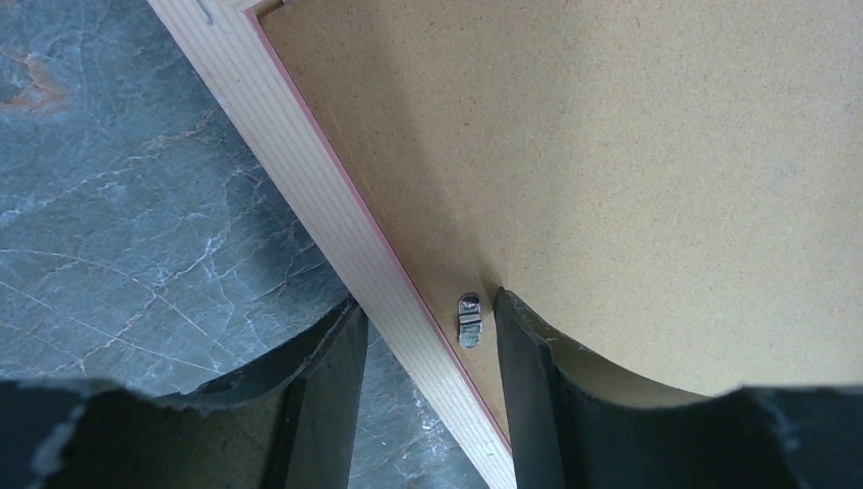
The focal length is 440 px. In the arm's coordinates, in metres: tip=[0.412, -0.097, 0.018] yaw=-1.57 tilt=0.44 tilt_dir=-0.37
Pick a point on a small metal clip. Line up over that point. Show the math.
Small metal clip: at (468, 303)
Spot straight below the gripper: (430, 294)
Error right in the image ≈ 0.014 m
Error up in the image ≈ -0.005 m
Image right, in the arm's axes = (cos(yaw), sin(yaw)) = (cos(-1.57), sin(-1.57)) = (0.001, -1.000)
Image up, in the arm's axes = (-sin(yaw), cos(yaw)) = (1.000, 0.001)
Move = error right × image right + error up × image up = 0.014 × (0.001, -1.000) + (-0.005) × (1.000, 0.001) = (-0.005, -0.014) m
Target = tip + move = (0.412, -0.097) + (-0.005, -0.014) = (0.407, -0.111) m
Distance to move = √((-0.005)² + (-0.014)²) = 0.015 m
Lined up already (within 0.02 m)? 0.015 < 0.02, so yes
